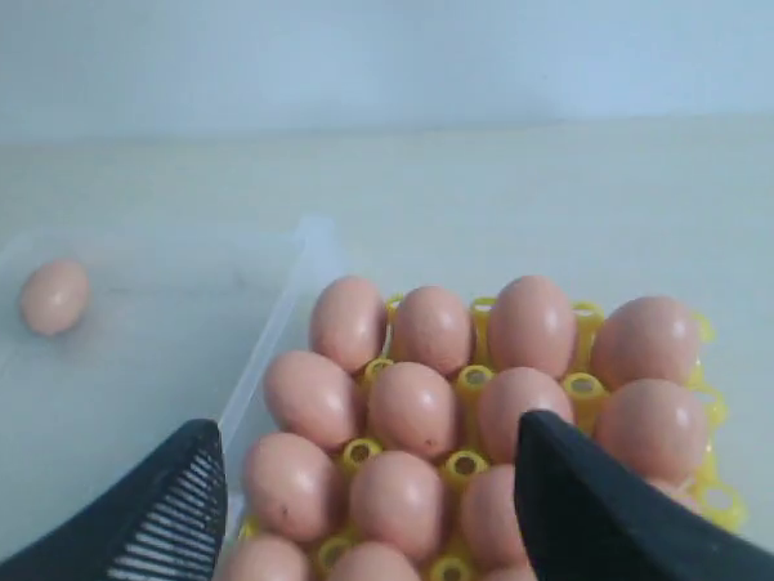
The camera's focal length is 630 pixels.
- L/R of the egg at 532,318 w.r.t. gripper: right
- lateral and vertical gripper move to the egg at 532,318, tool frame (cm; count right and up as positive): [8.1, -4.5]
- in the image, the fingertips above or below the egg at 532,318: below
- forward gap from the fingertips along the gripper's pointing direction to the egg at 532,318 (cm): 17.0
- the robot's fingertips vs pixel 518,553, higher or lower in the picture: higher
